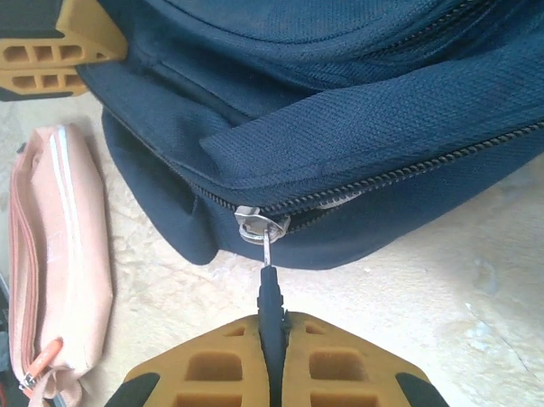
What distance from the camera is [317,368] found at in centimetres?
7.2

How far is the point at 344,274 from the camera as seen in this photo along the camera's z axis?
171 millimetres

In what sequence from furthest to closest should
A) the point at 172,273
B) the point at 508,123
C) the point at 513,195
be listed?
the point at 172,273, the point at 513,195, the point at 508,123

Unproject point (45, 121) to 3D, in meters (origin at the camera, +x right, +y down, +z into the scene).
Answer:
(-0.241, -0.088, 0.377)

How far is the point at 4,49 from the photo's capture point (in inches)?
6.15

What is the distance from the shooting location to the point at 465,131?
0.093 m

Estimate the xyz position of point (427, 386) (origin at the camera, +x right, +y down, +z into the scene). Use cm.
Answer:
(2.7, 3.2, 5.9)

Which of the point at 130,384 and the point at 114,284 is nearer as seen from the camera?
the point at 130,384

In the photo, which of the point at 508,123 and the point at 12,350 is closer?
the point at 508,123

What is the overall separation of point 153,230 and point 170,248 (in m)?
0.023

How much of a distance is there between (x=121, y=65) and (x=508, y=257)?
0.634 feet

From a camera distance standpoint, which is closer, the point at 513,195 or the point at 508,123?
the point at 508,123

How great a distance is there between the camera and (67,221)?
0.291 meters

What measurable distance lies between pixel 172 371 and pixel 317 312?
12.2 cm

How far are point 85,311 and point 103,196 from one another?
0.302 ft

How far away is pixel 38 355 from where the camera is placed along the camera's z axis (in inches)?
10.96

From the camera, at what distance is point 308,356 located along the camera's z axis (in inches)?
2.76

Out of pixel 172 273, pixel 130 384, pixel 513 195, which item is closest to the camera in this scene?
pixel 130 384

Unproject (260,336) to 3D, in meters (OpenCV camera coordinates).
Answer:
(-0.003, 0.030, 0.078)

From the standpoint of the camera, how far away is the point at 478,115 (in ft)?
0.303

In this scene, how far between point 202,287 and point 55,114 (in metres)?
0.273

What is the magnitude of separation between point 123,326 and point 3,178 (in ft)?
0.943

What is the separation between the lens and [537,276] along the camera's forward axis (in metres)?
0.128
